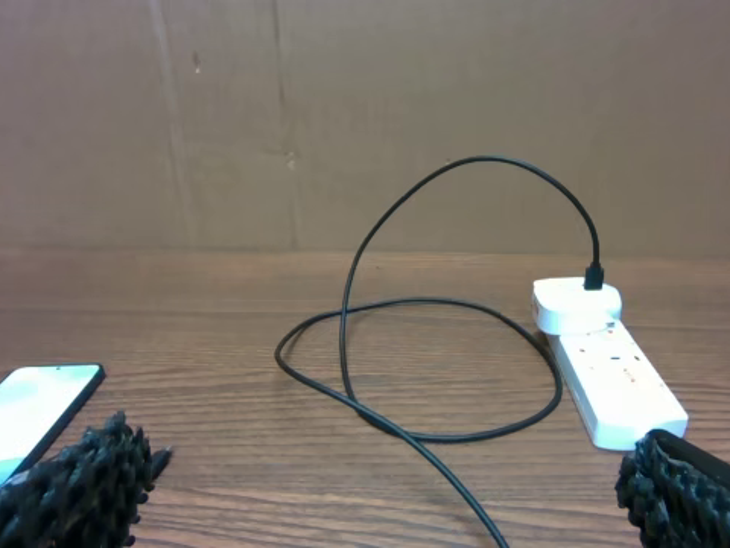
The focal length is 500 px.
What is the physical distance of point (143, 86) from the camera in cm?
59.8

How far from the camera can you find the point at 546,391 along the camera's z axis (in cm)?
38.1

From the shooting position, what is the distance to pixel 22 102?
0.63 metres

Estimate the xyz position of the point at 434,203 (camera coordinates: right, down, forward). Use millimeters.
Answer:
(87, -87, 607)

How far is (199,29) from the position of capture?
0.56 metres

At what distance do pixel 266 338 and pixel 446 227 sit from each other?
0.27 metres

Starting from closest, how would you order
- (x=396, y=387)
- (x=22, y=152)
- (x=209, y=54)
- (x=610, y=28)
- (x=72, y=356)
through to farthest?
1. (x=396, y=387)
2. (x=72, y=356)
3. (x=610, y=28)
4. (x=209, y=54)
5. (x=22, y=152)

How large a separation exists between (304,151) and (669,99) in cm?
41.8

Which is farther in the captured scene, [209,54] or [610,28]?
[209,54]

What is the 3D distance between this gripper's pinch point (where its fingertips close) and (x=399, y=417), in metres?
0.28

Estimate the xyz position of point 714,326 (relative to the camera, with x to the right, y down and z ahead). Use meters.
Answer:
(0.333, 0.050, 0.446)

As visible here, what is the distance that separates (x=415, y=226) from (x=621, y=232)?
25.4 centimetres

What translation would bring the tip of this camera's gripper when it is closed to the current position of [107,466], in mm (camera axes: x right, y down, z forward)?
(-48, -3, -11)

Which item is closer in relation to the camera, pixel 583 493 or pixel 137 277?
pixel 583 493

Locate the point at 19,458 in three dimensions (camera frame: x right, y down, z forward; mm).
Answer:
(-229, 123, 341)

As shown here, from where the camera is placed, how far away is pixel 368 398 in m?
0.39

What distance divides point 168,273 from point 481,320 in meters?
0.38

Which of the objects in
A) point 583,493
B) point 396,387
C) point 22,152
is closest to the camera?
point 583,493

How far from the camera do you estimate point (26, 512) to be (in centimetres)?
6.7

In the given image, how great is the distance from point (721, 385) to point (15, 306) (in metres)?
0.69

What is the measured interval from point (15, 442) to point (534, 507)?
0.35 m

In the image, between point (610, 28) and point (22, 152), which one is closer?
point (610, 28)

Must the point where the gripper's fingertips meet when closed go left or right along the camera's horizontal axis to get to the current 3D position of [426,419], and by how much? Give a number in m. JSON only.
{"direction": "right", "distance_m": 0.040}

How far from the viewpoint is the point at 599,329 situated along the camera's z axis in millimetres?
396

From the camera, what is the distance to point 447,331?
46.8cm

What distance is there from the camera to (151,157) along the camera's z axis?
2.080 ft

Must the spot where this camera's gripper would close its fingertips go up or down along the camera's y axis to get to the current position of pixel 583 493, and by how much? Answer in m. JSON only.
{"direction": "down", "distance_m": 0.102}
